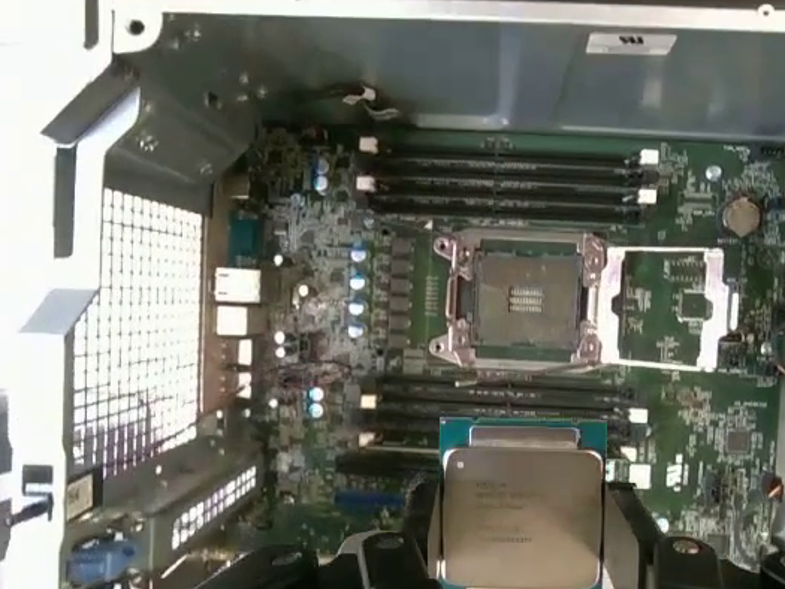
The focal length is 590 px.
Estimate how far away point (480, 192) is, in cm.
32.1
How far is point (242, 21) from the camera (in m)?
0.184
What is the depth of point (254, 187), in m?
0.313
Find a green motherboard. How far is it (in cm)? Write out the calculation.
Pixel: (467, 274)
Edges: (273, 340), (774, 353)
Size in pixels = √((774 − 273)² + (353 − 340)²) = 501 px
Actual size ≈ 27.3 cm
Depth = focal length × actual size ÷ size in pixels = 590 × 27.3 ÷ 501 = 32.1 cm
